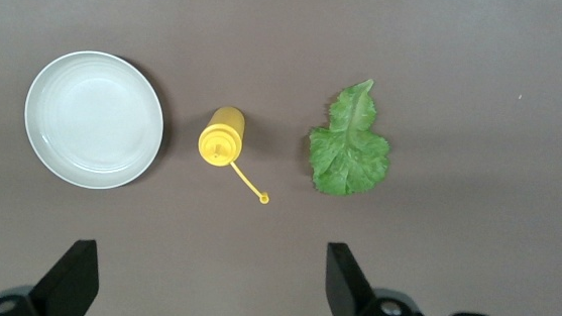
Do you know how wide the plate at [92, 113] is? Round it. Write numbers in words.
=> nineteen centimetres
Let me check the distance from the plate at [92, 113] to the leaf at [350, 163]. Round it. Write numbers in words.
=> thirty-eight centimetres
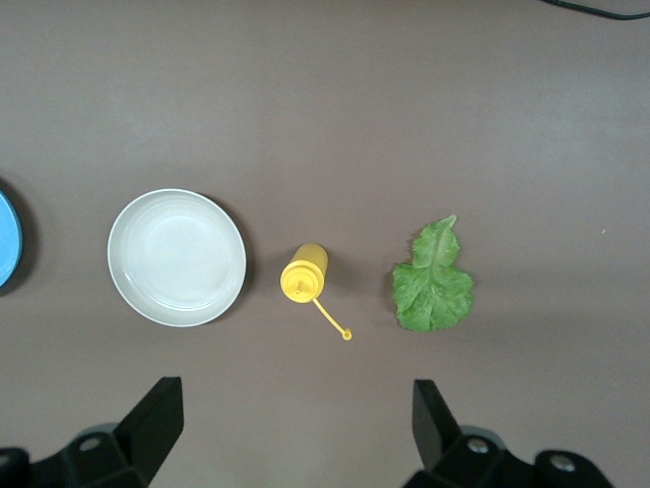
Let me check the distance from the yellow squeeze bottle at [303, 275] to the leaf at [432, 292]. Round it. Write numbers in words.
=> twenty-two centimetres
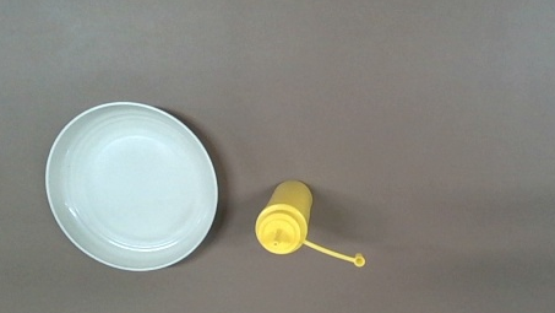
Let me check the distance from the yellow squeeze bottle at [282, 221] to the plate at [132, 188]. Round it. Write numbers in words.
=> twenty-four centimetres
